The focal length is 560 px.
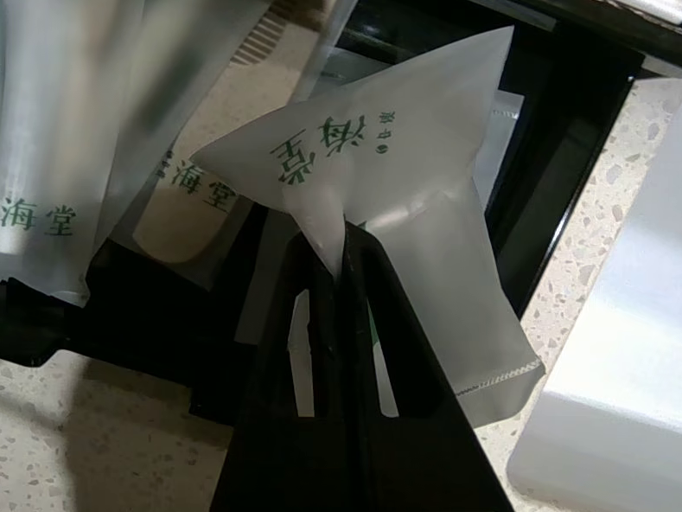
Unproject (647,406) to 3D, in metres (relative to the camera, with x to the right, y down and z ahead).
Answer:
(0.131, 0.065, 0.255)

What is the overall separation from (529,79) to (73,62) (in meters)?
0.138

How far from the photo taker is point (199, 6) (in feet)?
0.542

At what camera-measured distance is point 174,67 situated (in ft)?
0.555

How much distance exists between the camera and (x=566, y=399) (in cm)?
24.9

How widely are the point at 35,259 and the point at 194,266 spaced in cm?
4.8

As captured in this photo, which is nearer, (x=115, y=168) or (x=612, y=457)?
(x=115, y=168)

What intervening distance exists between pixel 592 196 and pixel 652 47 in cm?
7.9

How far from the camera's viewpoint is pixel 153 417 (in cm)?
20.8

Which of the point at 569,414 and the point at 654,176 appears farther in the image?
the point at 569,414

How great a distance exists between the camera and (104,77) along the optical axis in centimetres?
15.9

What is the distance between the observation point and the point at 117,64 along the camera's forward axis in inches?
6.34

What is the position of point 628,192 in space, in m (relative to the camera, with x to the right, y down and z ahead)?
(0.101, -0.022, 0.210)

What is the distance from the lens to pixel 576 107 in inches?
6.91

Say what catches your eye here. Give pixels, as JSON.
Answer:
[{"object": "squarish packet", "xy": [388, 162]}]

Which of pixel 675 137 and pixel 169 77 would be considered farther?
pixel 675 137

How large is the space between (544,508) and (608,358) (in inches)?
2.84

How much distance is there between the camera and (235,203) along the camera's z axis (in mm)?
176
